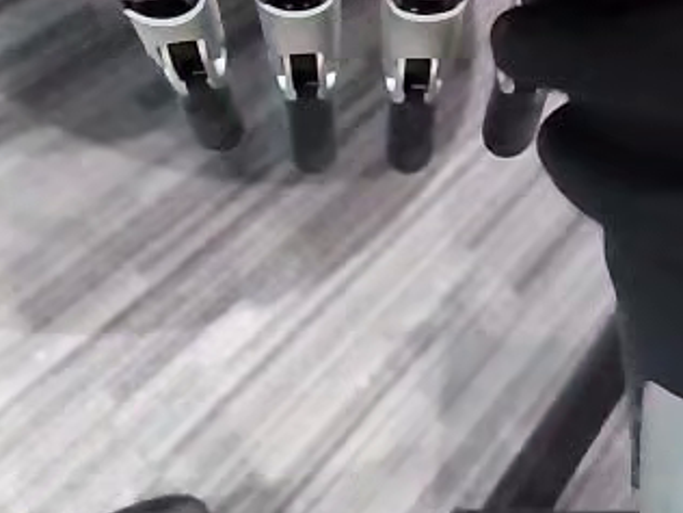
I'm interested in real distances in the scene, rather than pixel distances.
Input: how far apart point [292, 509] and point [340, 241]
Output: about 10.0 inches
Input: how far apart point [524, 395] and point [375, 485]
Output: about 7.0 inches
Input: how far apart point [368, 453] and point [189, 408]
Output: about 6.4 inches
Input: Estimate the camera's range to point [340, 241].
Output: about 25.2 inches
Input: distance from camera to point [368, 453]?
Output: about 22.4 inches
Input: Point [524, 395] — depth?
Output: about 24.6 inches
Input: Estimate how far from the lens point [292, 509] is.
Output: about 21.0 inches
